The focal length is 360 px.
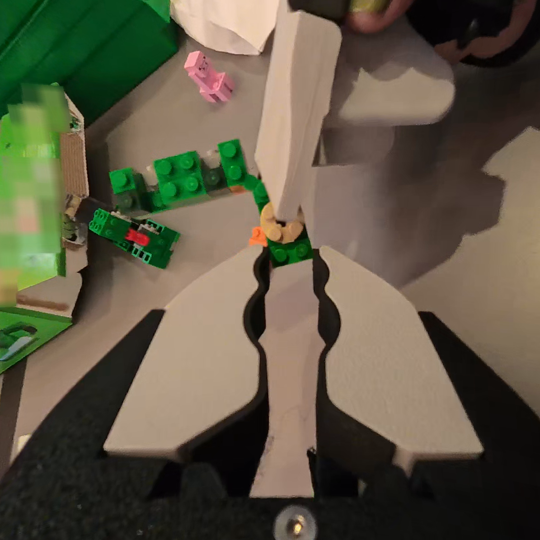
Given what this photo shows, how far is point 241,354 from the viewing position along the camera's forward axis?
82 millimetres

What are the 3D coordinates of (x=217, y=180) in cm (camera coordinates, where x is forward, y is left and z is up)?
(13.4, 1.8, 3.2)

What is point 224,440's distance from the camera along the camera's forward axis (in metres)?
0.07

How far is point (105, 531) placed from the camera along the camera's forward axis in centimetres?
5.0

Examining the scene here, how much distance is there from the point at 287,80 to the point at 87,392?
0.09 m

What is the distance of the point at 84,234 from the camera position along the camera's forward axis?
318 millimetres

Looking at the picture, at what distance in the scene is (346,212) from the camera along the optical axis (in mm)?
211

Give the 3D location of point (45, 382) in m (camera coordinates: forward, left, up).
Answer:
(0.356, 0.209, -0.106)

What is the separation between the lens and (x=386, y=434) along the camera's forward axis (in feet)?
0.21

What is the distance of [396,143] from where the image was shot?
7.99 inches

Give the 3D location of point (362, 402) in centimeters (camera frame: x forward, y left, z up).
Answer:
(7.0, -1.9, -2.6)

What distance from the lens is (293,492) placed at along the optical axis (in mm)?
184

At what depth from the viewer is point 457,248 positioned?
16.9cm
